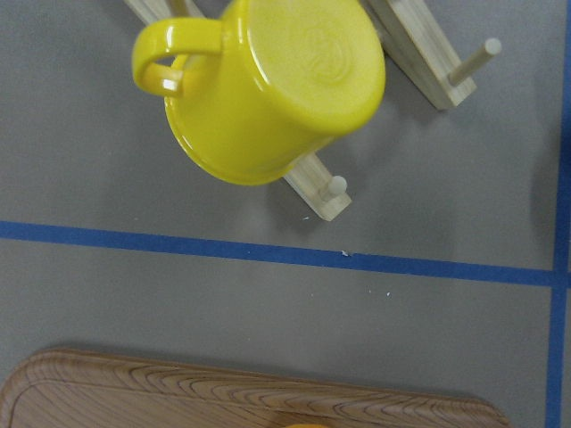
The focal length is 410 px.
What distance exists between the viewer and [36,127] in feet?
0.80

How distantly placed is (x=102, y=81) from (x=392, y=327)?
0.746 ft

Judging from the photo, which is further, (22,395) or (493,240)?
(493,240)

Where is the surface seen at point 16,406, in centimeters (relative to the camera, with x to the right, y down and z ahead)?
(-14.5, 10.3, 22.2)

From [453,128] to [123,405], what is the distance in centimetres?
25.0

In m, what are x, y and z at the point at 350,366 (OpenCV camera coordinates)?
(0.038, 0.090, 0.246)

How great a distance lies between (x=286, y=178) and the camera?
232mm

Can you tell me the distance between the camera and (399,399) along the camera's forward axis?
0.24 meters

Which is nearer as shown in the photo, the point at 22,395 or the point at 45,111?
the point at 22,395

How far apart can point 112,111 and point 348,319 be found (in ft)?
0.61

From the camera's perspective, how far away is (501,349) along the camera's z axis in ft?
0.82

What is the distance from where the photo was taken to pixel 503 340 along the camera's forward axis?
251mm

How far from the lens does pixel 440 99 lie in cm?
24.6

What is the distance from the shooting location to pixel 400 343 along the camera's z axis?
24.8cm

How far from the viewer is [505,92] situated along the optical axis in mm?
259

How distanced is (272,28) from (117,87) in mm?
146

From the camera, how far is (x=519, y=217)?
0.26 meters

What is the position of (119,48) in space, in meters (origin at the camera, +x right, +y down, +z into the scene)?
(-0.099, -0.100, 0.248)

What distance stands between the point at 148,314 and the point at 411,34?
21.7 cm
